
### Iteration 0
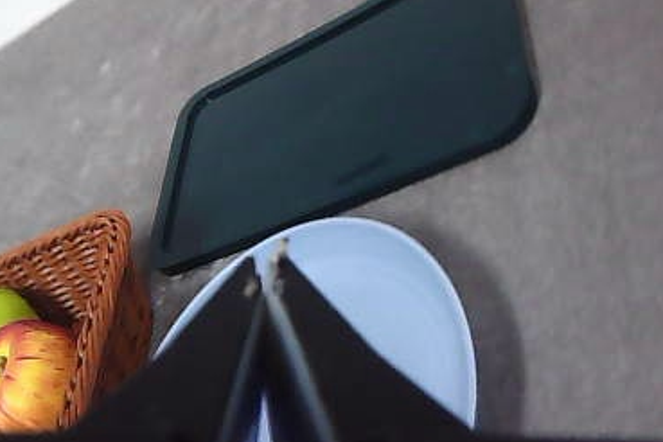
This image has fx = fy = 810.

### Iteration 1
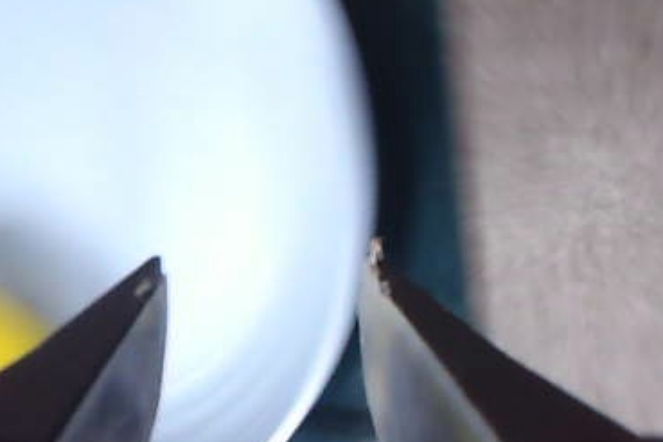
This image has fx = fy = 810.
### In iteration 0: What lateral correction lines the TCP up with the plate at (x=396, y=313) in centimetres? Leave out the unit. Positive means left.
-5.9

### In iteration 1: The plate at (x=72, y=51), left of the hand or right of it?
left

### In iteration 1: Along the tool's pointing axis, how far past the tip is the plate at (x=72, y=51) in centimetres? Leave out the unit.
11.7

